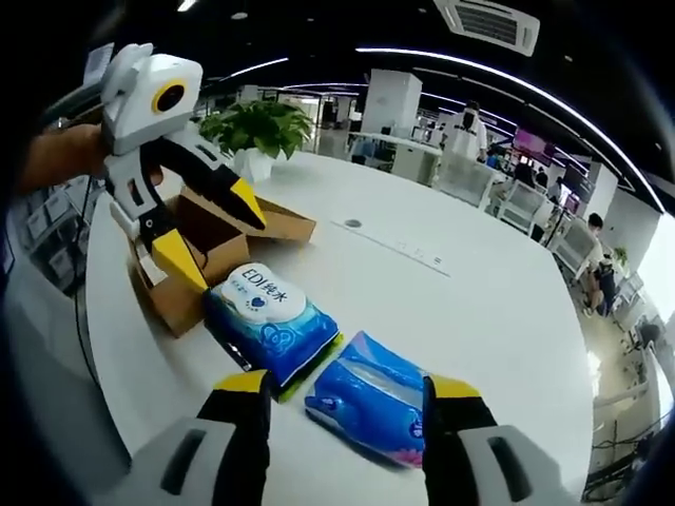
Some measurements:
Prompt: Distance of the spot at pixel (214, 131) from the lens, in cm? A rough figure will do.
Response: 54 centimeters

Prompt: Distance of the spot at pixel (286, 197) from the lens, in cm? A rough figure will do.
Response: 60 centimeters

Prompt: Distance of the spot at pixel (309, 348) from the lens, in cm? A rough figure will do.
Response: 22 centimeters

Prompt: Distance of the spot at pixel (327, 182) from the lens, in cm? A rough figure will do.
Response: 74 centimeters

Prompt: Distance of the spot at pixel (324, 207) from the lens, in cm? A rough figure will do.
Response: 57 centimeters

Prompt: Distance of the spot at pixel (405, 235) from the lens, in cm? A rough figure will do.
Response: 51 centimeters

